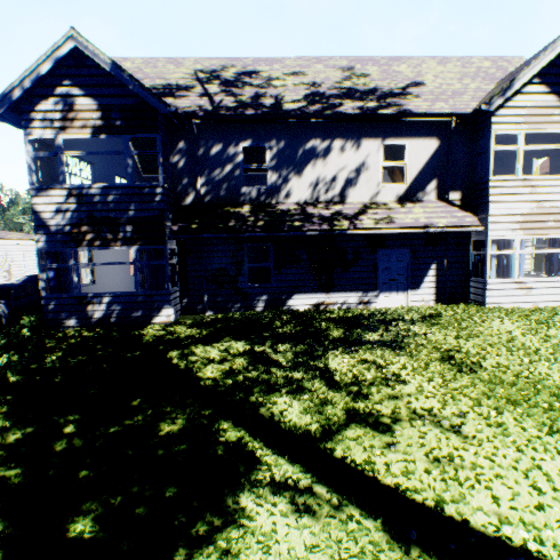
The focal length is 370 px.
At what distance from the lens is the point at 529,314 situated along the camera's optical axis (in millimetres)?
11317

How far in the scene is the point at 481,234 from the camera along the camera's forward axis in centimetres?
1264

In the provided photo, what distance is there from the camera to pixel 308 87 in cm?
1469

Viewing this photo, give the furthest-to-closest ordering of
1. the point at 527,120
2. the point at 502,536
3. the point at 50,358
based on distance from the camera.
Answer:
the point at 527,120, the point at 50,358, the point at 502,536

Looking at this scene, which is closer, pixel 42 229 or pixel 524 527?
pixel 524 527

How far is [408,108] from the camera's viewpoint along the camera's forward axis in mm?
13057

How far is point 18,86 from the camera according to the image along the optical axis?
11.4m

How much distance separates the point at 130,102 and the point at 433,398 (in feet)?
39.5

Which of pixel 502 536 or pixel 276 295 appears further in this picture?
pixel 276 295

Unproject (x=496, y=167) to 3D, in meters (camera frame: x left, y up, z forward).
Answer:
(-11.53, 5.97, 18.96)

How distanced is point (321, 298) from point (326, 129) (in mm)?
6075

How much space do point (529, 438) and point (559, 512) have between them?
54.4 inches

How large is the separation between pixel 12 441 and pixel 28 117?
10.3 metres

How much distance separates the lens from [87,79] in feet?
38.9

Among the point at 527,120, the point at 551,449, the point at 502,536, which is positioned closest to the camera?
the point at 502,536

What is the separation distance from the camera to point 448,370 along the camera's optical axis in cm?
774

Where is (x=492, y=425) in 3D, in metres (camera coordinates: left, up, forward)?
(-3.52, -2.42, 5.82)

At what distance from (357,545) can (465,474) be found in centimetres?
196

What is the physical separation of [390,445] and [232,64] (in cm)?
1722

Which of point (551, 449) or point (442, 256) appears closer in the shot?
point (551, 449)

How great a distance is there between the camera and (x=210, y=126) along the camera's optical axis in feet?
42.9

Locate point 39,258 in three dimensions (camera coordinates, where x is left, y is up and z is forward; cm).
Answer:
(777, 67, 1235)

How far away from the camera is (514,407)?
6.25 meters
